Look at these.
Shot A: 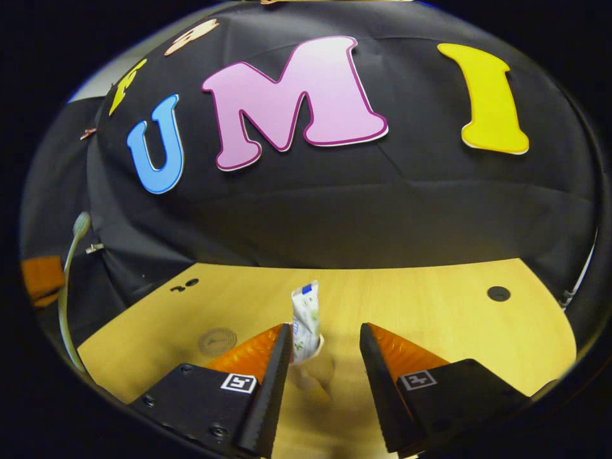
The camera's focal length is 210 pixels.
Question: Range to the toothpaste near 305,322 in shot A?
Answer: About 182 mm.

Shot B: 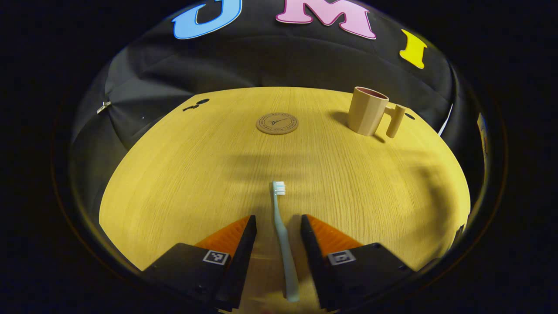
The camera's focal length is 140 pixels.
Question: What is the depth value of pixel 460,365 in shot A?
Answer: Approximately 53 mm.

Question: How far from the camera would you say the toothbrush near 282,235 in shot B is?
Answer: It's about 126 mm away.

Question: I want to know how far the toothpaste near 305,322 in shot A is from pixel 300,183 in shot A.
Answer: approx 297 mm

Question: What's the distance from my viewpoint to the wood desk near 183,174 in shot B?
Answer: Roughly 192 mm.

